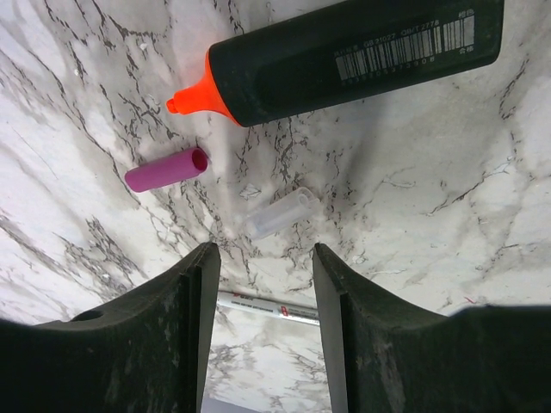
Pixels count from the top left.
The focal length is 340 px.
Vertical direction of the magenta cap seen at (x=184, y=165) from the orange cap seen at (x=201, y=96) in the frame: down
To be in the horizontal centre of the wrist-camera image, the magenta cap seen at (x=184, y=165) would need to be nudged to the right.
